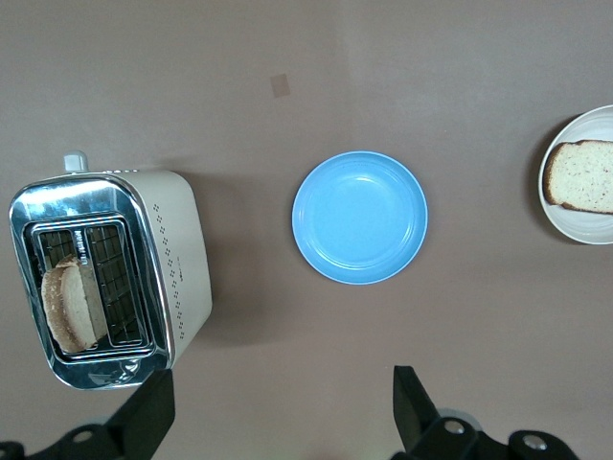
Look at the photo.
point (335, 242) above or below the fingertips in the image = above
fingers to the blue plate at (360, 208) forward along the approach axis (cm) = 40.0
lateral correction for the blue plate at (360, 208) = right
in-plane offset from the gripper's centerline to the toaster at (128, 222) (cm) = left by 18.3; up by 5.4
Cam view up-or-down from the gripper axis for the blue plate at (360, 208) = up
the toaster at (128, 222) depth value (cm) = 39.4
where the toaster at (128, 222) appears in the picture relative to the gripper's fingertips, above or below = above
